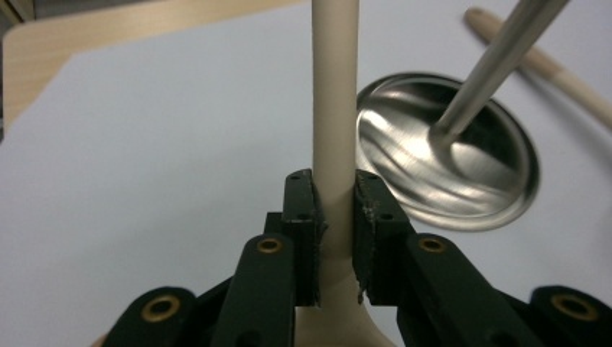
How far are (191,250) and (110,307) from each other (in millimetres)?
48

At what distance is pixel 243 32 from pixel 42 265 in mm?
233

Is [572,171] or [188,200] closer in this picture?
[188,200]

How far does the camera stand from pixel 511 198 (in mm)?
216

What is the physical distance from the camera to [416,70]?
28.3 centimetres

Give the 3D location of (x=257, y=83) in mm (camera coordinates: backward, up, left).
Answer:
(-258, 75, 40)

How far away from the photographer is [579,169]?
0.239 meters

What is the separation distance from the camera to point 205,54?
27.0 centimetres

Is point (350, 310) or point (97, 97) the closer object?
point (350, 310)

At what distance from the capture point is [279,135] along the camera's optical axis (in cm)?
23.3

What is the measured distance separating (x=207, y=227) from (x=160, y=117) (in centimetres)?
9.8

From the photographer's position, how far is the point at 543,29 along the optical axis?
0.513 ft

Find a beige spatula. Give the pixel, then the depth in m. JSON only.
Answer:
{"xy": [335, 101], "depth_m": 0.089}

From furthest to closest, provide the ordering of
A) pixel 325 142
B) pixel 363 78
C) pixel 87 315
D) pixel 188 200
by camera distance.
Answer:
1. pixel 363 78
2. pixel 188 200
3. pixel 87 315
4. pixel 325 142

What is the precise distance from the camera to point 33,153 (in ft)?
0.687

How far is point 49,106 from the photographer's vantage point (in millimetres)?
231

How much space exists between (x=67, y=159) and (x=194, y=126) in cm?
8.5

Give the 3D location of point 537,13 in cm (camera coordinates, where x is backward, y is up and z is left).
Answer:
(-14.9, 7.7, -11.1)
